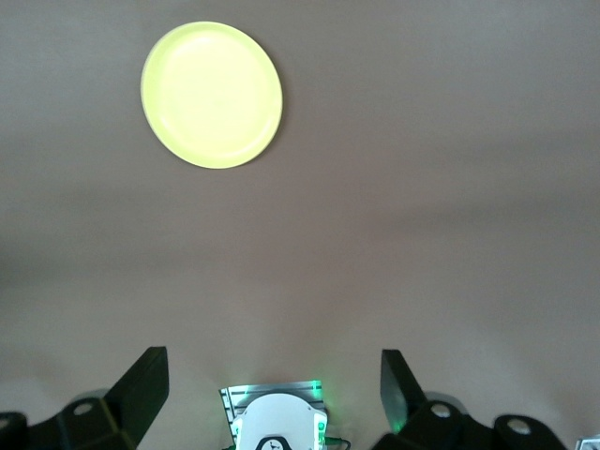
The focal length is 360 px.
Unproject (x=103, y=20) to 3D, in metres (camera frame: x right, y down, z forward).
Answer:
(-0.254, -0.264, 0.459)

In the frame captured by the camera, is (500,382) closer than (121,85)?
No

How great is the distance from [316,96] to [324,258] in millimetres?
249

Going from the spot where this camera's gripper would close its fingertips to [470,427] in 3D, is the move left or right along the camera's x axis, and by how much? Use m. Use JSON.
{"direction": "right", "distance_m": 0.058}

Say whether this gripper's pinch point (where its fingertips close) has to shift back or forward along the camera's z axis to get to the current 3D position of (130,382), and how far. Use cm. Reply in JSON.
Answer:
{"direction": "back", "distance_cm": 4.4}

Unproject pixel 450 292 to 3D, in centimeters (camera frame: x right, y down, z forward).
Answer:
(25.1, 11.3, 61.4)

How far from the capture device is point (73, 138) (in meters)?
0.52

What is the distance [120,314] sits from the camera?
2.077 ft

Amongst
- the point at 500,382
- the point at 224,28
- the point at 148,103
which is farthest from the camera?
the point at 500,382

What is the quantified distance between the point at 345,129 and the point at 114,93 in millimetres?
322

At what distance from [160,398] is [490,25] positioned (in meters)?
0.54

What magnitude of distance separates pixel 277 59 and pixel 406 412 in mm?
463

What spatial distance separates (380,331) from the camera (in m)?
0.65

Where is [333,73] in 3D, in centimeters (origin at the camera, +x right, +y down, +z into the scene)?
(4.1, -20.4, 48.3)

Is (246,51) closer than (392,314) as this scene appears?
Yes

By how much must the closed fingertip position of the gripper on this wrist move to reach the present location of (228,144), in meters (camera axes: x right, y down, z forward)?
(-0.095, -0.176, 0.353)

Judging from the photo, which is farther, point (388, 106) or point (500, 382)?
point (500, 382)

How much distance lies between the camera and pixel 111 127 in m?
0.51

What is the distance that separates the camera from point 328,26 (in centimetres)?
46.2

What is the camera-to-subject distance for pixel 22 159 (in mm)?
529

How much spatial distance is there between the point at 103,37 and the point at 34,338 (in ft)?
1.77

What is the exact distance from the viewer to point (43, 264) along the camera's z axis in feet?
1.95

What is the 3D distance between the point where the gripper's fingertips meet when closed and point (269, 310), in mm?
475

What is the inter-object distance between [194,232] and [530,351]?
0.64 meters

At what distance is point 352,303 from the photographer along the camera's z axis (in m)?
0.62

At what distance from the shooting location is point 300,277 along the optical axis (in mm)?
604

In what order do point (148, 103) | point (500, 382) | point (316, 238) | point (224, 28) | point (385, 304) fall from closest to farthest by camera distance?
point (224, 28)
point (148, 103)
point (316, 238)
point (385, 304)
point (500, 382)
